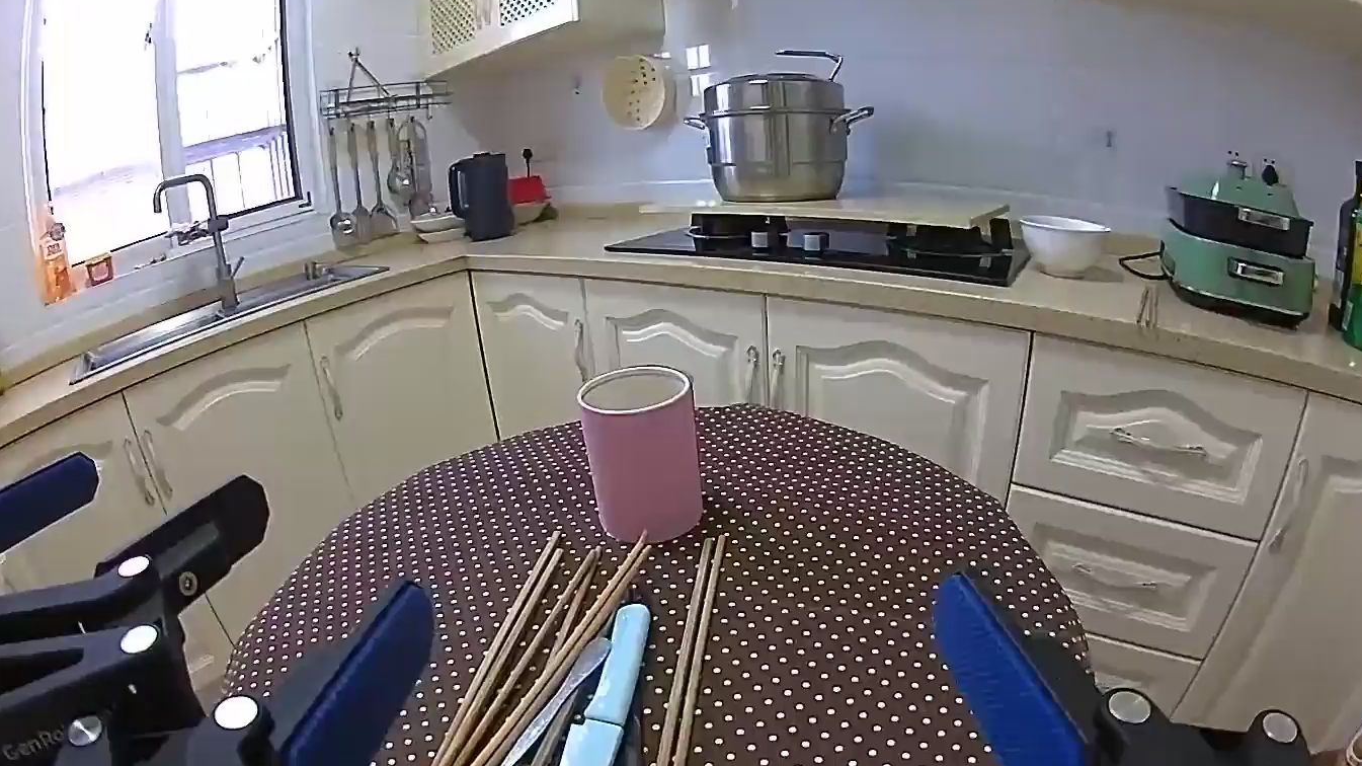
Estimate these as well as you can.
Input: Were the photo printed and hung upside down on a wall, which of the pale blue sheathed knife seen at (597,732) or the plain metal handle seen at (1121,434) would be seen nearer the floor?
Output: The plain metal handle.
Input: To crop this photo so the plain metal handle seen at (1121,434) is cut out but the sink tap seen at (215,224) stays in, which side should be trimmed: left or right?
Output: Right.
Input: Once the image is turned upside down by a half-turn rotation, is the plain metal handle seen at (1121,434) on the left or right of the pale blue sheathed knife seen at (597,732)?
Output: Left.
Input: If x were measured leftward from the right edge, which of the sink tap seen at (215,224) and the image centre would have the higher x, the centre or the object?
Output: The object.
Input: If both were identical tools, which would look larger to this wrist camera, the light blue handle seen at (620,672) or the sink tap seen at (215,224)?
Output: The light blue handle.
